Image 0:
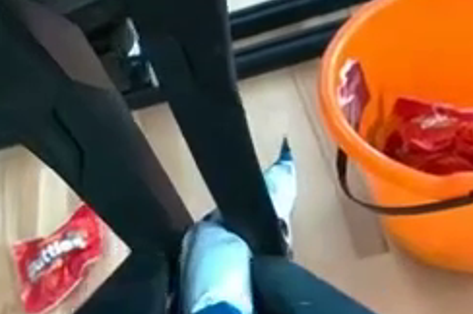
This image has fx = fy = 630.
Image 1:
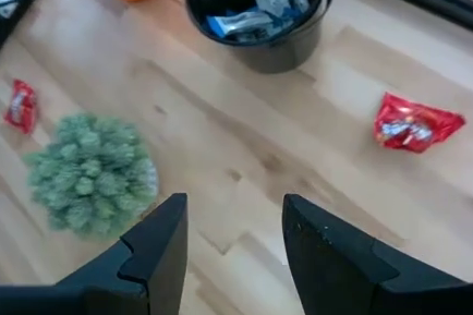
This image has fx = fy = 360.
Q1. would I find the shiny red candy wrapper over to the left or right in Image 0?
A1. Left.

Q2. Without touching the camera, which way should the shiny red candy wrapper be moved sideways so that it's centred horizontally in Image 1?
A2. Left.

